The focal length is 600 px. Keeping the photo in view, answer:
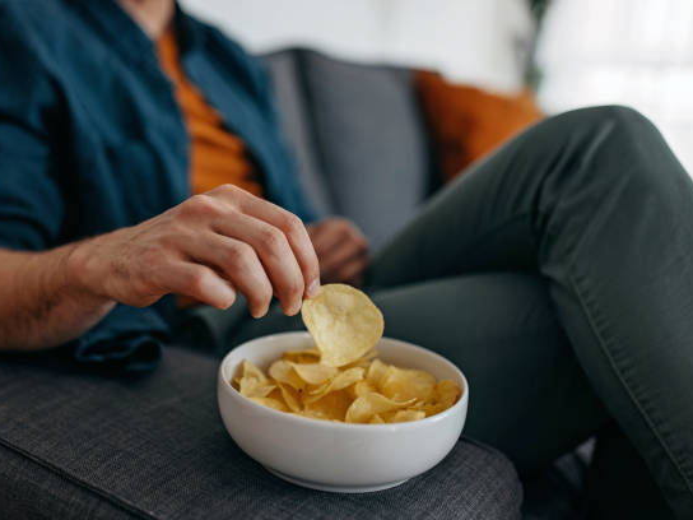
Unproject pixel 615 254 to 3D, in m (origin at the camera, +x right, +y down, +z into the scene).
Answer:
(0.29, -0.01, 0.65)

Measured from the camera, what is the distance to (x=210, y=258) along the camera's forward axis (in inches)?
18.4

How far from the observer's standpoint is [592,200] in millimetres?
692

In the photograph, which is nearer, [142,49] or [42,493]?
[42,493]

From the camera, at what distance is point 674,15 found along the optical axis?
10.7 ft

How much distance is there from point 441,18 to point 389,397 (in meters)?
3.32

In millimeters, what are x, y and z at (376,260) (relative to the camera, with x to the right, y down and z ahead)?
(52, 1, 1058)

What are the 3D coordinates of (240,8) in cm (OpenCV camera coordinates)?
(-35, -83, 199)

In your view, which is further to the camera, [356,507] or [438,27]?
[438,27]

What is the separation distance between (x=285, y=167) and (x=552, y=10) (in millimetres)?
2941

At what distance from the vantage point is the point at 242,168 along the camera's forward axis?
3.92 ft

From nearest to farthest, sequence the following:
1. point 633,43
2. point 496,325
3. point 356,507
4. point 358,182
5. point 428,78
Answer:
1. point 356,507
2. point 496,325
3. point 358,182
4. point 428,78
5. point 633,43

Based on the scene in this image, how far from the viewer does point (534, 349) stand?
71cm

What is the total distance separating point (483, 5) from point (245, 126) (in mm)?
2973

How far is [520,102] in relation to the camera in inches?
80.3

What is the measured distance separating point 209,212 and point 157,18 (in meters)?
0.82

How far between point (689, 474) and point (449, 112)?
1.52m

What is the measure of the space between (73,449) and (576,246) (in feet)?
1.83

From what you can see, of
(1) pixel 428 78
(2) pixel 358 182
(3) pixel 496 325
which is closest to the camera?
(3) pixel 496 325

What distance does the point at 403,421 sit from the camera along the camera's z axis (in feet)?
1.57

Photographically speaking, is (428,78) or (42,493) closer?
(42,493)

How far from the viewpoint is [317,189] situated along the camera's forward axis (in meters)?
1.61

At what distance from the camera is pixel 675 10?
3253mm
